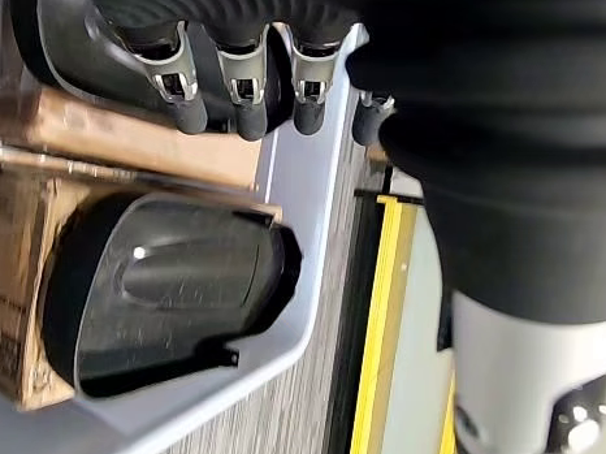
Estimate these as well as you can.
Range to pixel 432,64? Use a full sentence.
Along the camera's viewing axis, pixel 432,64 is 5.3 cm out.
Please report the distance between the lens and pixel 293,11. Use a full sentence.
From the viewpoint of this photo, pixel 293,11 is 8.5 cm away.
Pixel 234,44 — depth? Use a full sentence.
Pixel 234,44 sits 12.0 cm from the camera.
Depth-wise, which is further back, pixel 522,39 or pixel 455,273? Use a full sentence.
Of pixel 522,39 and pixel 455,273, the camera is farther from pixel 455,273.
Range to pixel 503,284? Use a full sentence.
The distance between the camera and pixel 503,284 comes out to 6.0 cm.
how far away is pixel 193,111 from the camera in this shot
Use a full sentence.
The range from the camera to pixel 193,111 is 16.2 cm.
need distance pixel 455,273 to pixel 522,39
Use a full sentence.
The 3D distance between pixel 455,273 and pixel 522,39 comes to 3.4 cm.
